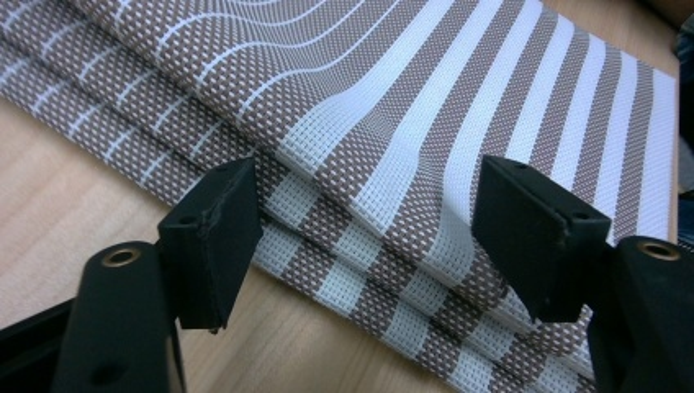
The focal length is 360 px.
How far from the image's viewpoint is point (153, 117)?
108mm

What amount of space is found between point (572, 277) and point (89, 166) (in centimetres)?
13.8

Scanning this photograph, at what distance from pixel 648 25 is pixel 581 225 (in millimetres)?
292

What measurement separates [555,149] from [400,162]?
0.101 metres

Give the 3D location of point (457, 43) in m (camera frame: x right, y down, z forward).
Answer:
(0.056, -0.078, 0.179)

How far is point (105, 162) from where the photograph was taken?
11.0cm

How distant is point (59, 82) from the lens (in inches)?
4.37

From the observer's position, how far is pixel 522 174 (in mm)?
88

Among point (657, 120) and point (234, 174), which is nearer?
point (234, 174)

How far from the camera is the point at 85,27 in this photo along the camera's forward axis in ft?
0.361

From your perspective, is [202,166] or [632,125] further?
[632,125]

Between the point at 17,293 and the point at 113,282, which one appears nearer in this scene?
the point at 113,282

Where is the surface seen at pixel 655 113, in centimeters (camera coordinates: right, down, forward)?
(18.1, -4.9, 20.7)

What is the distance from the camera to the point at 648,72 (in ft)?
0.734

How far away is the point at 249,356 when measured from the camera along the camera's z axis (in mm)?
102

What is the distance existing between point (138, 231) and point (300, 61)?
7.8 centimetres

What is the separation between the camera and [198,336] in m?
0.101

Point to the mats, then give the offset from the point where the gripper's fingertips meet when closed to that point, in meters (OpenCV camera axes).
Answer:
(426, 99), offset (0.030, -0.038, 0.048)
